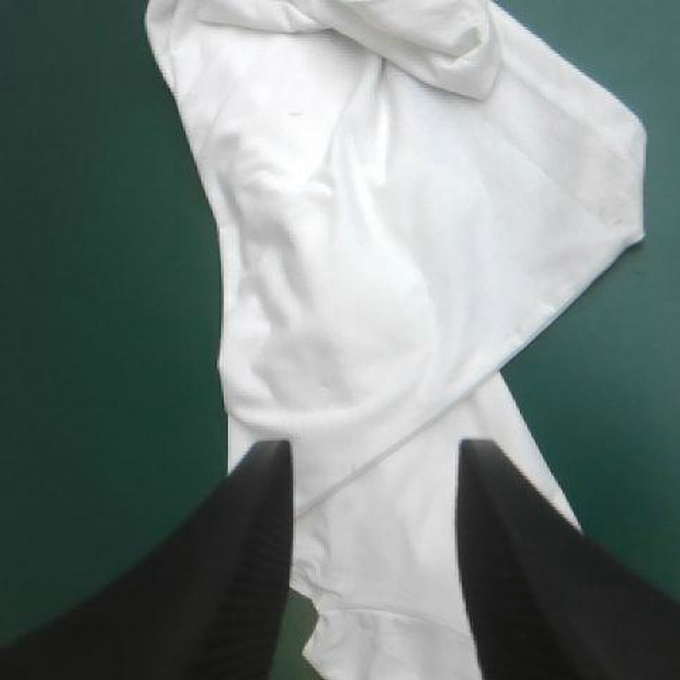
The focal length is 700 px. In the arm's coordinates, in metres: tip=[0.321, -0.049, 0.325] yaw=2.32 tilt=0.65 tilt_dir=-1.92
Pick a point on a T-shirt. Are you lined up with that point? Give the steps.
T-shirt: at (378, 241)
Going straight down, the gripper lands at: (542, 459)
Error right in the picture ≈ -0.080 m
Error up in the picture ≈ 0.122 m
Picture right, in the arm's axes = (cos(yaw), sin(yaw)) = (cos(2.32), sin(2.32)) = (-0.681, 0.732)
Picture up, in the arm's axes = (-sin(yaw), cos(yaw)) = (-0.732, -0.681)
Move = error right × picture right + error up × picture up = -0.080 × (-0.681, 0.732) + 0.122 × (-0.732, -0.681) = (-0.035, -0.142) m
Target = tip + move = (0.321, -0.049) + (-0.035, -0.142) = (0.286, -0.191) m
Distance to move = √((-0.035)² + (-0.142)²) = 0.146 m
Lined up (within 0.02 m)? 0.146 ≥ 0.02, so no
